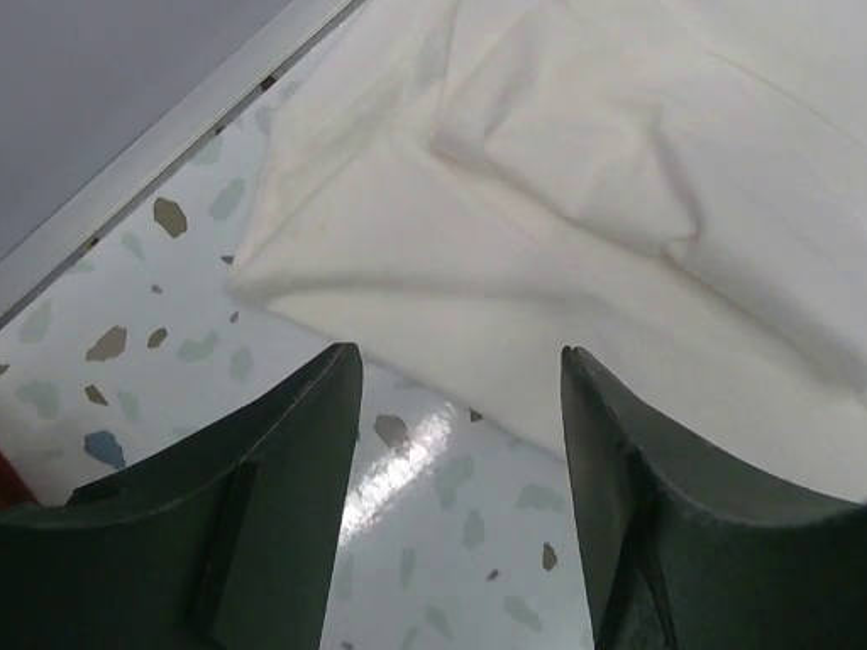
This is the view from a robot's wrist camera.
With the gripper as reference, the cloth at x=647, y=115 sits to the right.
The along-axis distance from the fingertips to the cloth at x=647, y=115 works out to 0.149 metres.
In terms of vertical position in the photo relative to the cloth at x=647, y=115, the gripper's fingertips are further down.
